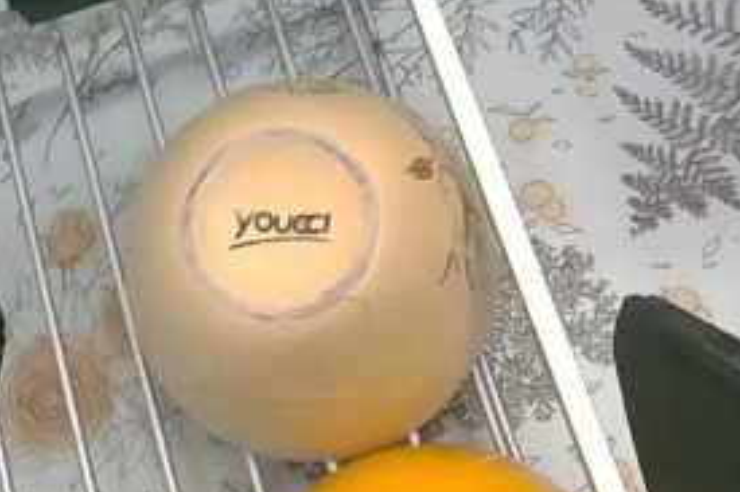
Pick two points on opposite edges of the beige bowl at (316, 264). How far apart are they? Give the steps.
Physical span ~ 10.0 cm
Opposite edges: (313, 82), (313, 458)
Apparent span = 458 - 82 = 376 px
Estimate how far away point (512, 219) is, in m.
0.26
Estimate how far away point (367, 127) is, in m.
0.27
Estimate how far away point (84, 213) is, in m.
0.38
